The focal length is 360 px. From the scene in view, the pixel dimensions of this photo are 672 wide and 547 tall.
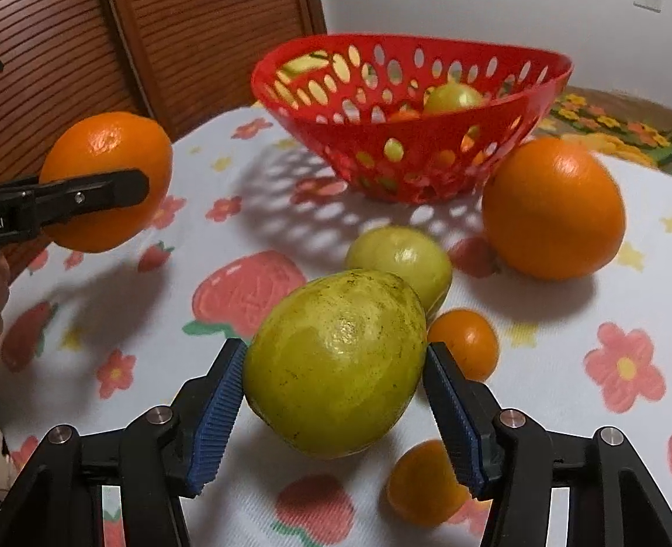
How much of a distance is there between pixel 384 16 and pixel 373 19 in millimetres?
76

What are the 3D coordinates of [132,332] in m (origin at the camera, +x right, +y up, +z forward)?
(-0.138, -0.042, 0.215)

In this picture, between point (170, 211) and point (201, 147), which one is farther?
point (201, 147)

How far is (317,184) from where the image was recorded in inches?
11.75

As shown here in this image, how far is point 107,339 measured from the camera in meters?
0.21

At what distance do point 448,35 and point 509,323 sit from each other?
210.8cm

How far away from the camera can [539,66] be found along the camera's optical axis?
22.5cm

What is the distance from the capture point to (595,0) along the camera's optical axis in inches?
41.65

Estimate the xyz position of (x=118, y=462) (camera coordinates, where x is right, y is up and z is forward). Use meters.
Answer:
(-0.045, -0.041, 0.058)

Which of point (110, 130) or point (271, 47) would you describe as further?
point (271, 47)

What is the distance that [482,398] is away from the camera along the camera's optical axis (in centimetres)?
8.5

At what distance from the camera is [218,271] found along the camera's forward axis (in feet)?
0.80

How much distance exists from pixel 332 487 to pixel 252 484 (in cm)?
3.7

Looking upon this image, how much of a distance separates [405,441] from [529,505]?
10.3 centimetres

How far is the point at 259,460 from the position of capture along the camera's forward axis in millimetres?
150

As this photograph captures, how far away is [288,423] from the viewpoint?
93 mm

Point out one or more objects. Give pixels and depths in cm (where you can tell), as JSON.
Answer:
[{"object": "big yellow-green fruit", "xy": [338, 362], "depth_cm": 9.2}, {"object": "round green fruit", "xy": [402, 259], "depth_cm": 16.4}, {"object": "wooden slatted wall", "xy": [51, 10]}, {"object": "red perforated basket", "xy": [461, 145], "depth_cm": 17.9}]

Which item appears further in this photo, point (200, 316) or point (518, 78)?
point (518, 78)
